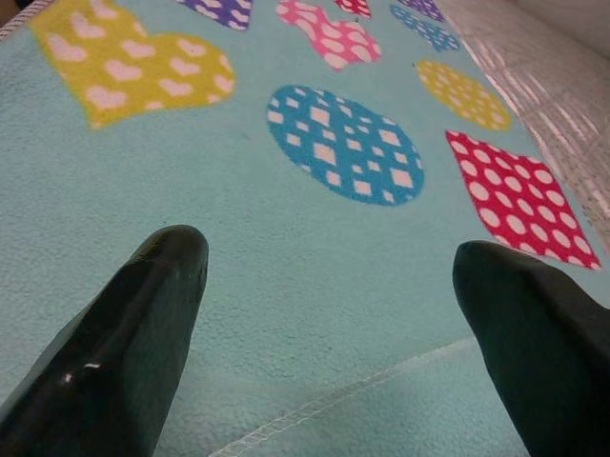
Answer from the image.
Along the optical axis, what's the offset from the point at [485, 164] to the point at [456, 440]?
-21.0 cm
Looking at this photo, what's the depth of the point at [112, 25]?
25.1 cm
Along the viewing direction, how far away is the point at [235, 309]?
16.0 cm
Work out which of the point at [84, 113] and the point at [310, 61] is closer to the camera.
The point at [84, 113]
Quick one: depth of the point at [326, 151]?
26.8 cm
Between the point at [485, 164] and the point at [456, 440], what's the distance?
27.6 cm
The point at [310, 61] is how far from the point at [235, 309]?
26.6 cm
